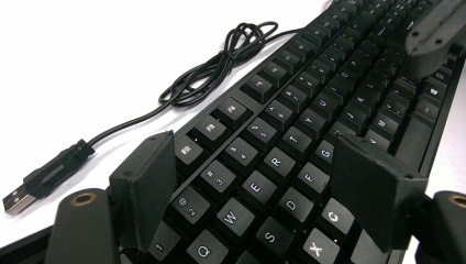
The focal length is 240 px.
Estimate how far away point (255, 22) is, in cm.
24.0
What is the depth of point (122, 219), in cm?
6.3
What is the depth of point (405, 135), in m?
0.150
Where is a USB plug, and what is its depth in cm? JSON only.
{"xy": [45, 178], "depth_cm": 12.2}
